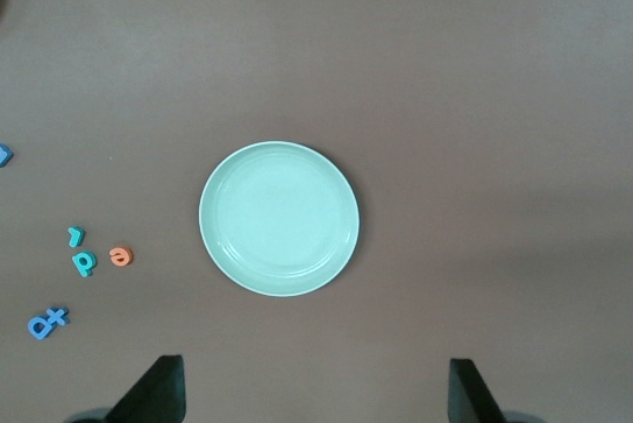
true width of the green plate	200 millimeters
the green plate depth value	578 millimeters
